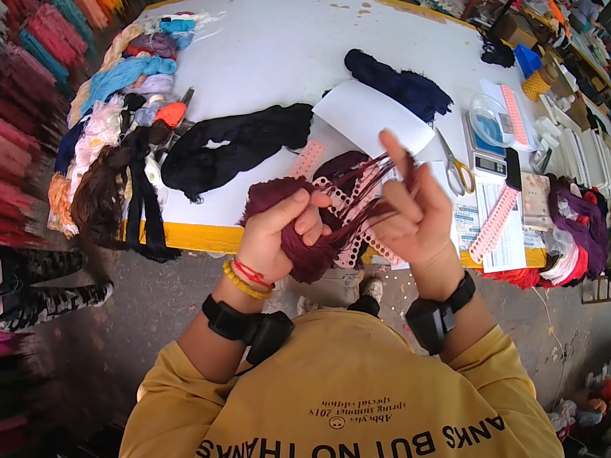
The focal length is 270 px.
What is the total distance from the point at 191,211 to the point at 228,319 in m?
0.438

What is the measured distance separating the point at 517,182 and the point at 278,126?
81.9 centimetres

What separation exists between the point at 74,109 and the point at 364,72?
3.130ft

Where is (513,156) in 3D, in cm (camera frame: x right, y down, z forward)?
(75.3, -26.3, 72.0)

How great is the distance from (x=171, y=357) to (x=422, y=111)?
0.826 meters

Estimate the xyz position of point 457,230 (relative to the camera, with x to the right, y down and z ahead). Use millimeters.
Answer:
(420, 5, 655)

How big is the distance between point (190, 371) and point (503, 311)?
72.16 inches

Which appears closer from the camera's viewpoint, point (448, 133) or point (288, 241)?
point (288, 241)

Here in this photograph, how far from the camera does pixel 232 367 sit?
10.71 inches

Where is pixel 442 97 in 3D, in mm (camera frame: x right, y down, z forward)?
(442, -424, 702)

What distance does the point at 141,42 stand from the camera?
1.920 ft

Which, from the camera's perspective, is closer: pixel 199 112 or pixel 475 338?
pixel 475 338

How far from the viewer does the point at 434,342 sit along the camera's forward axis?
0.254m

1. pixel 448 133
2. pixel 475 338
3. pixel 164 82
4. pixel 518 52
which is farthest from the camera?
pixel 518 52

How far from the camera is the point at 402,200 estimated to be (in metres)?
0.241

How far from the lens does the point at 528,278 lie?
0.974 meters

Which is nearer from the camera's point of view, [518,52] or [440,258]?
[440,258]

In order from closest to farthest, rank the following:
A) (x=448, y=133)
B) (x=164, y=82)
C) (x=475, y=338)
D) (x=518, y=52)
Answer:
(x=475, y=338)
(x=164, y=82)
(x=448, y=133)
(x=518, y=52)

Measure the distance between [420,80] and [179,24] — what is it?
2.906ft

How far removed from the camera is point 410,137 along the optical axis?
0.647 meters

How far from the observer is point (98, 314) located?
1051mm

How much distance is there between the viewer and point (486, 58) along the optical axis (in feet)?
2.644

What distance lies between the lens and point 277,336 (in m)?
0.277
